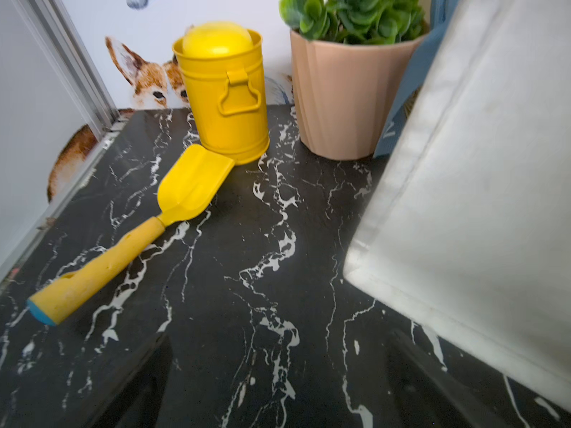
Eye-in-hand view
The yellow can seen at column 223, row 92 lies at roughly 22.8 centimetres from the camera.
Pixel column 24, row 282 appears at a camera distance of 19.9 centimetres.
Pixel column 92, row 332 appears at a camera distance of 17.5 centimetres.
In this image, the depth of pixel column 39, row 87 is roughly 29.7 centimetres.
The real-world distance between pixel column 92, row 332 and the yellow can seen at column 223, row 92 is approximately 21.5 centimetres.
